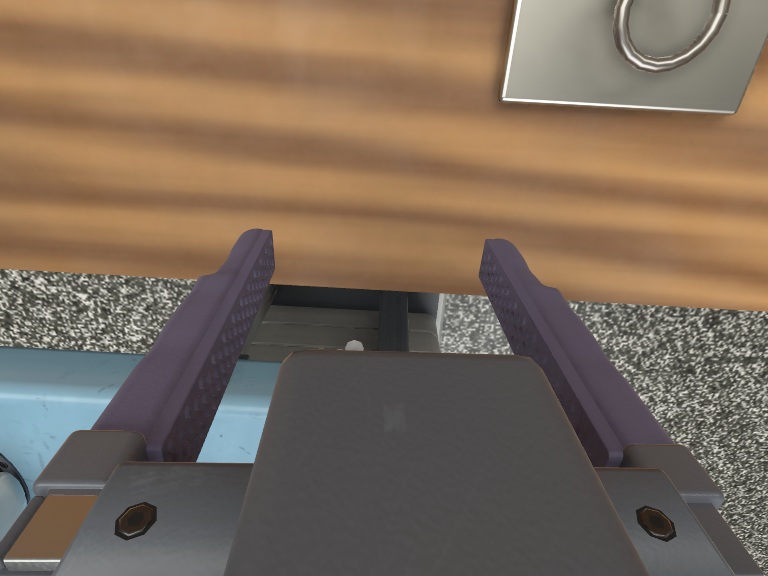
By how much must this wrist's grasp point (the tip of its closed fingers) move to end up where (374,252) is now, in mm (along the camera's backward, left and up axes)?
(-95, 4, 8)

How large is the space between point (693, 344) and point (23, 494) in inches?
62.11

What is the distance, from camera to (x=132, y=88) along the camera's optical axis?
0.22 metres

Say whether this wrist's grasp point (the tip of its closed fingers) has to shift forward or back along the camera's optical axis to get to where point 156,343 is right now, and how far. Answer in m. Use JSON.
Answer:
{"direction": "back", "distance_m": 0.068}

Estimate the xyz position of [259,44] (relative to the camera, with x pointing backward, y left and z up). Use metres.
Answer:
(-0.211, 0.061, 0.120)

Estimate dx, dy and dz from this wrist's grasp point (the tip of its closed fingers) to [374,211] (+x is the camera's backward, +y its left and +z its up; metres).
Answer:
(-0.082, 0.004, 0.031)

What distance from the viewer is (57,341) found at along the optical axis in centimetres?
137.6

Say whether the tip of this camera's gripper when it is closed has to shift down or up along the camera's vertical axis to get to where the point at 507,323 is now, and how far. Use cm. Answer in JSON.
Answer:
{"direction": "down", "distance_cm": 2.5}

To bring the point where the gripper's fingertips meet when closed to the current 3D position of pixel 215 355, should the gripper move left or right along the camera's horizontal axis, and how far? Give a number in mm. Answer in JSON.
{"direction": "left", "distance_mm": 37}

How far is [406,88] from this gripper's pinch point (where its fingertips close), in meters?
0.10

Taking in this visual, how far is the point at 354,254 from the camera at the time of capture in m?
0.26

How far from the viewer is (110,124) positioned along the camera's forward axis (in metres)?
0.23

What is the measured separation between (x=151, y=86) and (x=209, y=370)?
19.2 centimetres

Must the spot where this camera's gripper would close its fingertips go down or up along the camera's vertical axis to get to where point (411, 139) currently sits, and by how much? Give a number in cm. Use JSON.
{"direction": "up", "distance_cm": 6.6}

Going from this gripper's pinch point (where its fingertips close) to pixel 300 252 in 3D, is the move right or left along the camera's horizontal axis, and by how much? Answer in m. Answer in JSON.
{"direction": "left", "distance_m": 0.049}

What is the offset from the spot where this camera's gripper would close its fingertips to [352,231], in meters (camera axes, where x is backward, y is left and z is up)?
(-0.088, 0.017, 0.020)

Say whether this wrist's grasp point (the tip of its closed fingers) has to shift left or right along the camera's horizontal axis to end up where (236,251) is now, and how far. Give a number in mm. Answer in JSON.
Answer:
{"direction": "left", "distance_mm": 47}

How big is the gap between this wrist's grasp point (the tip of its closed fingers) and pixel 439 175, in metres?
0.09

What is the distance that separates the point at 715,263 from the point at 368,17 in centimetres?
24.4

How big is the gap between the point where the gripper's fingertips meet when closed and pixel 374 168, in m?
0.09
